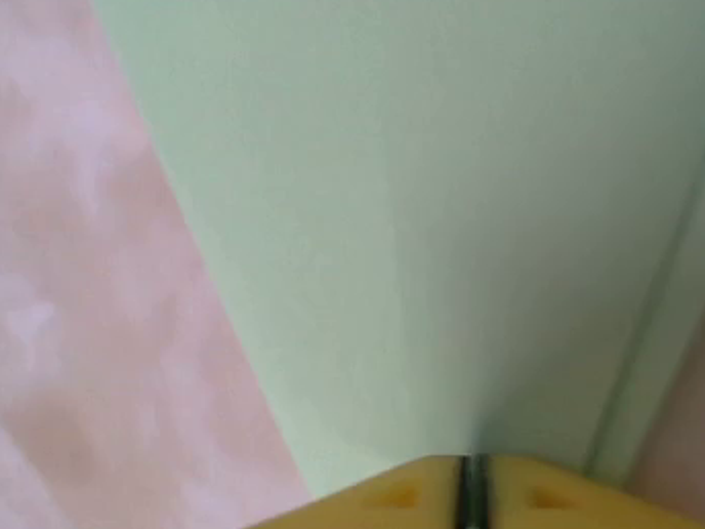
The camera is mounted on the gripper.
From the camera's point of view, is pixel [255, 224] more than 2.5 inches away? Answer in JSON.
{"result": true}
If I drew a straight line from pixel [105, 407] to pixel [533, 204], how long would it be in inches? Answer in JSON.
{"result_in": 3.5}
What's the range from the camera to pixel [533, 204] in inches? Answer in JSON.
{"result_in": 3.3}
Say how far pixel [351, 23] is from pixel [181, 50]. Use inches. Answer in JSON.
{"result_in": 1.1}
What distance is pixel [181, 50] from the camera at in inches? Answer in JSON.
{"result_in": 4.3}
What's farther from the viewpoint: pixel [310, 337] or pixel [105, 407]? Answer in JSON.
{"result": "pixel [105, 407]"}
